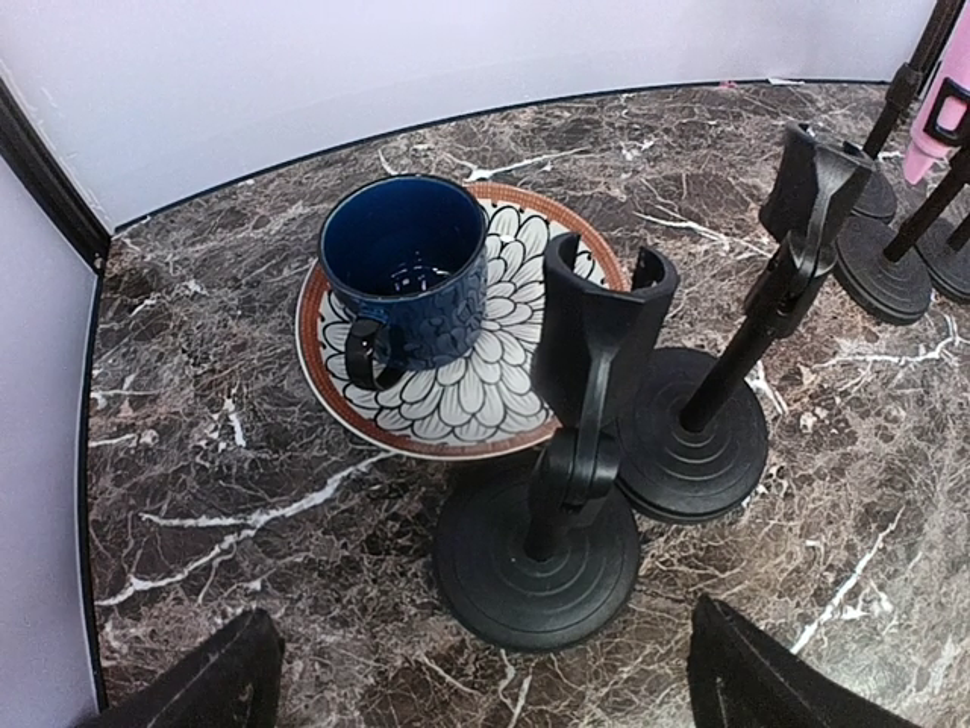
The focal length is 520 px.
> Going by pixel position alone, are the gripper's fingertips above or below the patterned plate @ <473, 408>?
In the camera image, the gripper's fingertips are below the patterned plate @ <473, 408>.
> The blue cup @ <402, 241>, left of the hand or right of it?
For the blue cup @ <402, 241>, it's left.
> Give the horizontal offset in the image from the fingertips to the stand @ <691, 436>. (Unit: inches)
I'd say 4.8 in to the right.
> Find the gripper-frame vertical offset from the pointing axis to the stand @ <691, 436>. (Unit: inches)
For the arm to point straight at the stand @ <691, 436>, its up/down shift in the end effector's frame is 2.5 in down.
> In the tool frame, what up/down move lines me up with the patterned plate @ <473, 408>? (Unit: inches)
It's 2.3 in down in the gripper's frame.
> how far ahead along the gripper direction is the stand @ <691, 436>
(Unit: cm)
It's 17.6 cm.
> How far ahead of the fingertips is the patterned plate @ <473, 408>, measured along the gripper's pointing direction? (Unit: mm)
205 mm from the fingertips.
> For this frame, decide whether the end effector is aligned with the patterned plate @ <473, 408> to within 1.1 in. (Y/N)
N
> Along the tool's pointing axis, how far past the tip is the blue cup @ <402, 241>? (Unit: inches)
It's 9.8 in.
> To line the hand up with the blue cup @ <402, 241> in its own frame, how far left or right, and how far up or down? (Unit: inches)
Move the gripper 1.8 in to the left and 1.2 in up.
